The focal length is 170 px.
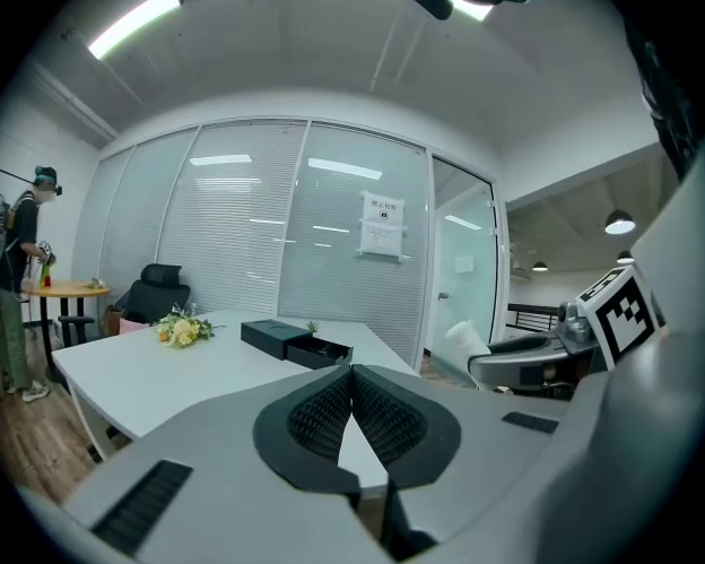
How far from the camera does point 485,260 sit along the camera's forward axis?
1683 millimetres

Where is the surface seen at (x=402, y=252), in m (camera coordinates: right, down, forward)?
(0.393, -0.230, 1.296)

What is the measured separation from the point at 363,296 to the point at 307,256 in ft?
1.606

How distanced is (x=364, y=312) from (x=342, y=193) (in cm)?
91.1

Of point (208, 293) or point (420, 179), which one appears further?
point (420, 179)

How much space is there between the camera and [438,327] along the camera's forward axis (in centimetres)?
214.5

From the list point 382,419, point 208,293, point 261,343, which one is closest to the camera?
point 382,419

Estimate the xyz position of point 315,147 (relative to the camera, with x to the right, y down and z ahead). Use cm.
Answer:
(-30.0, -111.8, 118.6)

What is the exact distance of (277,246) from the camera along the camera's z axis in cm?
111.8

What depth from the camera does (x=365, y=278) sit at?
4.051 feet

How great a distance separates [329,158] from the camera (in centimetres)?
120.5

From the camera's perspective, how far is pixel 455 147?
147.5 cm

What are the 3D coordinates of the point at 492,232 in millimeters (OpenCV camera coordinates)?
(1605, -575, 1614)

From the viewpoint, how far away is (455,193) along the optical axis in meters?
1.776

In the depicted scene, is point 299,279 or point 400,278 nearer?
point 299,279

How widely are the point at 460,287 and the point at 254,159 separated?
253.4cm

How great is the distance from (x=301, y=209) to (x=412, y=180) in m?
0.996

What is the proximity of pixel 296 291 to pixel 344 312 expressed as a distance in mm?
366

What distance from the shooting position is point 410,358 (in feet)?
4.254

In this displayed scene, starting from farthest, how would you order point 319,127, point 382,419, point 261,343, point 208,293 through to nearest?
point 319,127
point 208,293
point 261,343
point 382,419

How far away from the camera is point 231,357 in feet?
1.408

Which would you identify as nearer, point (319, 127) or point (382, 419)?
point (382, 419)

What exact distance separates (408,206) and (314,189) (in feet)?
2.505
